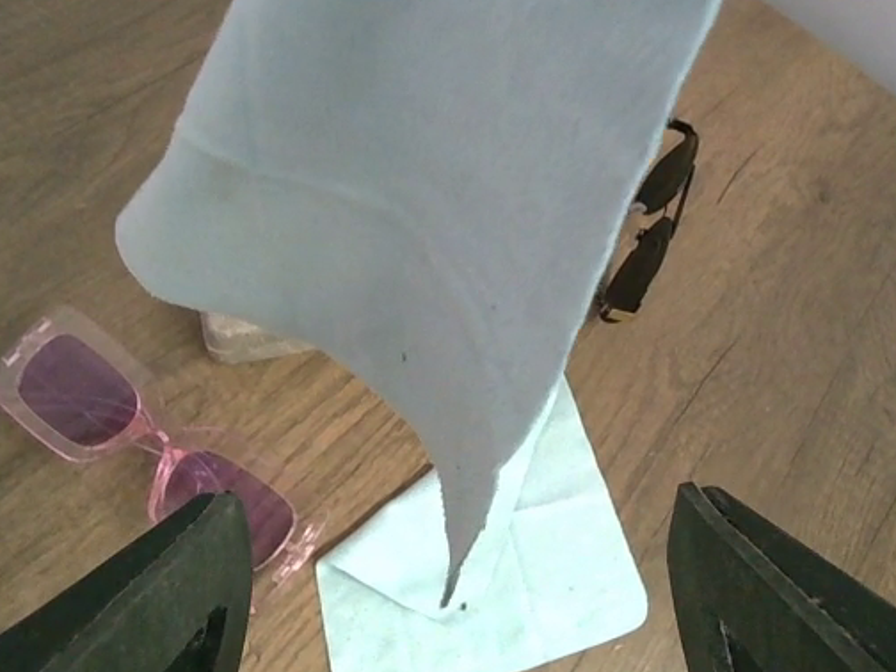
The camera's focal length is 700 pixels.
1. left/right distance from the fingertips to the cloth @ (550, 587)
Answer in a sentence.
Seen from the wrist camera, the cloth @ (550, 587) is offset from the fingertips by 40 mm to the right.
2. What depth would a depth sensor at the camera report for the cloth @ (550, 587)? Answer in a sentence.
Relative to the camera, the cloth @ (550, 587) sits at a depth of 303 mm.
3. In this camera frame, is the cloth @ (550, 587) above or below where the gripper is pointing, i.e. should it move up or down? Answer in a sentence.
To be aimed dead at the cloth @ (550, 587), I should move in my camera view down.
